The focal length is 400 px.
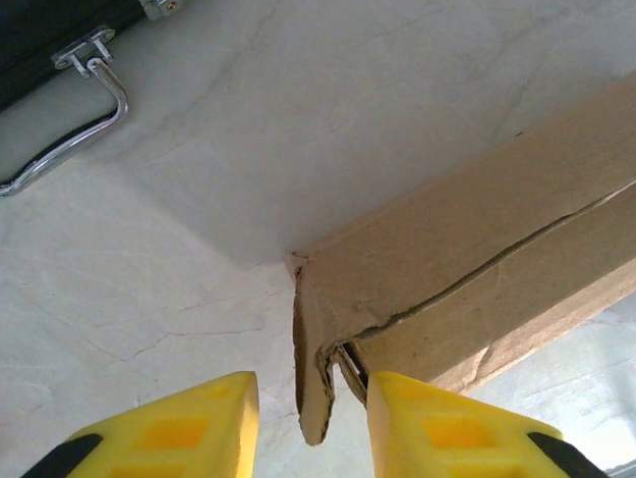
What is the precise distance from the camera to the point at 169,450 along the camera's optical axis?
2.39 inches

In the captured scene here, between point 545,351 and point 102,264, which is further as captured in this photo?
point 545,351

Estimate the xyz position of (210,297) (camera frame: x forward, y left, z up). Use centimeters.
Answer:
(26.2, 7.1, -3.8)

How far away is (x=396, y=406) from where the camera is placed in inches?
2.85

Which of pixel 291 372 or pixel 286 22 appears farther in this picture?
pixel 291 372

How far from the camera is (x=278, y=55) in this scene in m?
0.251

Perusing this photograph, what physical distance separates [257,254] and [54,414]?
168mm

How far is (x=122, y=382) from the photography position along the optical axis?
259 mm

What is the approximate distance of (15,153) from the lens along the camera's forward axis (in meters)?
0.229

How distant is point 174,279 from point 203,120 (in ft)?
0.336

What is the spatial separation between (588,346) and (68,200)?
1.292 feet

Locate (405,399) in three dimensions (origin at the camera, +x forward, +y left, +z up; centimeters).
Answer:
(7.6, -1.7, -3.0)

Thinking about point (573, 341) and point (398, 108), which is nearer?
point (398, 108)

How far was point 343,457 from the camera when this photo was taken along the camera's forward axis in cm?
29.4

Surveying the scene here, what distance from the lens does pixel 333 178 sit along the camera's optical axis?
0.875 feet

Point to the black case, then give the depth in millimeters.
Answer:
[42,27], 175 millimeters

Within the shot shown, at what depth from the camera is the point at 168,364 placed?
0.263 meters

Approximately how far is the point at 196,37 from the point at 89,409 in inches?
9.73
